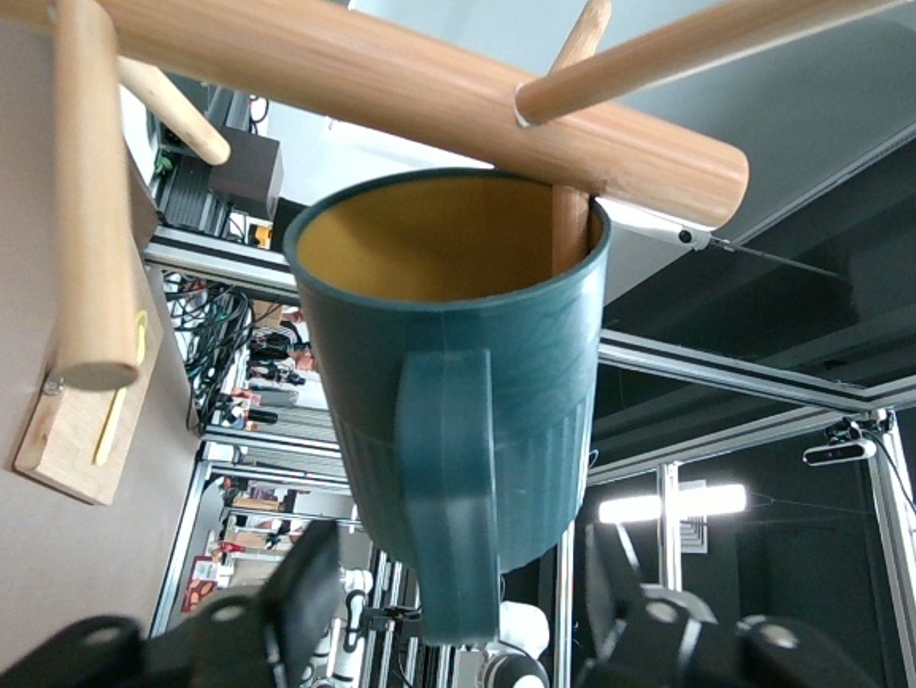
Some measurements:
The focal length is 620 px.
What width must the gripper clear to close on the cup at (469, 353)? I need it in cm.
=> 6.7
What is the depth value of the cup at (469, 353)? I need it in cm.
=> 12.8
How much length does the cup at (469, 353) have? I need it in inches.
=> 4.5
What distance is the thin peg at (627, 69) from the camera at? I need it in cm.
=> 12.7
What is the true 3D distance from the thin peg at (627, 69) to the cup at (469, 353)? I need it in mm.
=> 67
